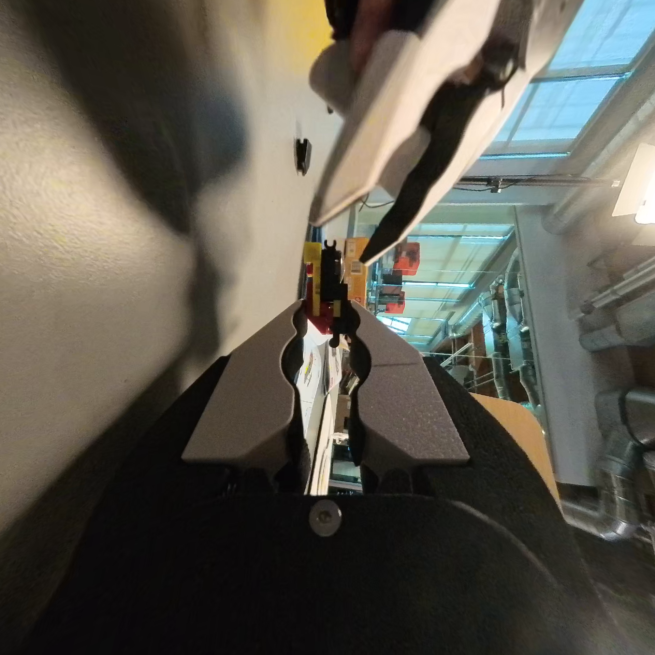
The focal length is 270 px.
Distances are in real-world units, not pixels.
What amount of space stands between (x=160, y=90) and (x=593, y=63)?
3.839 meters

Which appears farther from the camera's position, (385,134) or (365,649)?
(385,134)

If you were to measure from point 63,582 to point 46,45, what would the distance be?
9.9 centimetres

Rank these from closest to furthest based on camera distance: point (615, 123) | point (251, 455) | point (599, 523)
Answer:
point (251, 455)
point (599, 523)
point (615, 123)

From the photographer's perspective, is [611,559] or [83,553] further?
[611,559]

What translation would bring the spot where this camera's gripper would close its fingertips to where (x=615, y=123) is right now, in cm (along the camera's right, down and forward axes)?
(271.3, -190.6, 243.4)

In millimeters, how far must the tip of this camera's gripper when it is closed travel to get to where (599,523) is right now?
3226

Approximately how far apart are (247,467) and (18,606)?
50 mm

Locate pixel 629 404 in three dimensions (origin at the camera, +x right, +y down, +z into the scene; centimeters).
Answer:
(236.7, 60.0, 215.3)

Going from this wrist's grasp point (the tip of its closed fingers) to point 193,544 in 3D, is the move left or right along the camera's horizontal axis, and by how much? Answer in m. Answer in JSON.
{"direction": "left", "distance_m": 0.023}

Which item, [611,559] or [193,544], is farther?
[611,559]

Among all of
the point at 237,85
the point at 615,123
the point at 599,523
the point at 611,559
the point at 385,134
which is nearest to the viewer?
the point at 385,134

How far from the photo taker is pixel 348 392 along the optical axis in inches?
100.02

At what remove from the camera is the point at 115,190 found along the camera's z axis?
0.069 meters

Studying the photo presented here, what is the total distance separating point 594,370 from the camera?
8.314ft

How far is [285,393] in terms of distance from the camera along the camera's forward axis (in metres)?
0.081

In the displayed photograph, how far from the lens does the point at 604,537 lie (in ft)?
6.754

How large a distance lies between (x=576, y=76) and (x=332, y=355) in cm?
363.4

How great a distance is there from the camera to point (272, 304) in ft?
0.595

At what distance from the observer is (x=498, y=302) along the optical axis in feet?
13.962

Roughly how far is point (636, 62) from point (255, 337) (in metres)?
3.958

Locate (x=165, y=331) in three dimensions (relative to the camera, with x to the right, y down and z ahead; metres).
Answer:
(-0.053, 0.001, 0.090)

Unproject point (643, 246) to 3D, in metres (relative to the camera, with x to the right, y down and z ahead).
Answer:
(2.736, -0.698, 2.379)

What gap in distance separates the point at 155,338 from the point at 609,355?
3654 millimetres

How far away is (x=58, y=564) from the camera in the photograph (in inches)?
2.45

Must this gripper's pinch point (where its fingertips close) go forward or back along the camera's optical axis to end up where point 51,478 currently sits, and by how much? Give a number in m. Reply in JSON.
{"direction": "back", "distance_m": 0.094}

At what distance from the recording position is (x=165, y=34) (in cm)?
8.1
